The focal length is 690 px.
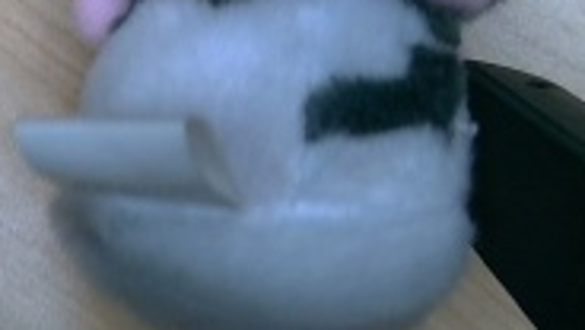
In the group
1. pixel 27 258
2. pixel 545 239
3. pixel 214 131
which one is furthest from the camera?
pixel 27 258

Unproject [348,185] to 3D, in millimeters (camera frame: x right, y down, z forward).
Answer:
(5, 2, 70)

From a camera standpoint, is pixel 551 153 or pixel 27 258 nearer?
pixel 551 153

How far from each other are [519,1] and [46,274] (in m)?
0.10

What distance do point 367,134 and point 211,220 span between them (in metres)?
0.02

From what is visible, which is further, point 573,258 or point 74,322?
point 74,322

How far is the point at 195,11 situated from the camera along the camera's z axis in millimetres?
65

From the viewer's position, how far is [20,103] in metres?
0.12

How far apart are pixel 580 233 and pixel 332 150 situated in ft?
0.10

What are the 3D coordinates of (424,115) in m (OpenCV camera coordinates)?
(0.012, -0.005, 0.068)

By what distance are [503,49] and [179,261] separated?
0.08m

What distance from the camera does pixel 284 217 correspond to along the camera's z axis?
6.7 centimetres

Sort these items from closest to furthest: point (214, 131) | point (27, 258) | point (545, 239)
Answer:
1. point (214, 131)
2. point (545, 239)
3. point (27, 258)

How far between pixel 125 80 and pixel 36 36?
0.195 ft

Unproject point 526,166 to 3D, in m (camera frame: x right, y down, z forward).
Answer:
(0.026, 0.000, 0.086)

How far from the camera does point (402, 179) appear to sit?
0.07 meters

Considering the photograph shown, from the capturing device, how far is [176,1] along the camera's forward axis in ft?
0.21

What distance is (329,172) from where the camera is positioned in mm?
66

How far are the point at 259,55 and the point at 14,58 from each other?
7.0 centimetres

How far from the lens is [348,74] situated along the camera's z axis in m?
0.07

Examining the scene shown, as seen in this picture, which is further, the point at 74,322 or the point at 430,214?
the point at 74,322

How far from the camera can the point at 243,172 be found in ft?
0.21

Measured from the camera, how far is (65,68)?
0.388 ft
